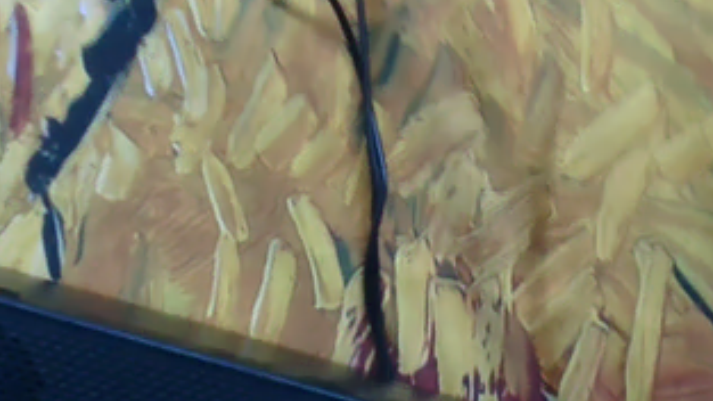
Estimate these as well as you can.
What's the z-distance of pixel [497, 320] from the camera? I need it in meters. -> About 0.311 metres.
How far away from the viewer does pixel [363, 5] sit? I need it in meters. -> About 0.316 metres.
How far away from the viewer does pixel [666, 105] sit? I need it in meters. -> About 0.315 metres.
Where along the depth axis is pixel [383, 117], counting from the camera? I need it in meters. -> About 0.314 metres.
